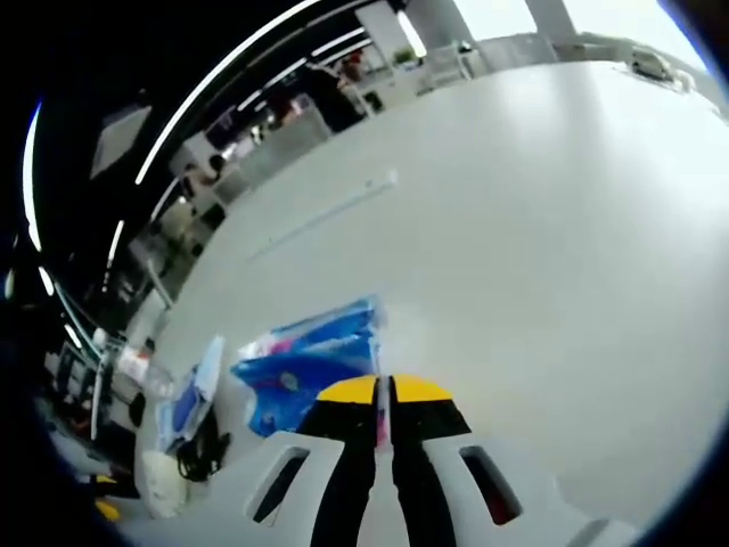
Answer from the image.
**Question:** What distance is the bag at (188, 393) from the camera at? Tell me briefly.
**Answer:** Roughly 8.3 in.

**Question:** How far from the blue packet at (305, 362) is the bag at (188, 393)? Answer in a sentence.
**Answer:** My estimate is 9.0 in.

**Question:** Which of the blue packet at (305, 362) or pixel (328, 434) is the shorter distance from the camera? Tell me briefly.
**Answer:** Pixel (328, 434), I think.

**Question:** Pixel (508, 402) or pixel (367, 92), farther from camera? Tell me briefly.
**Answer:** Pixel (367, 92), by depth.

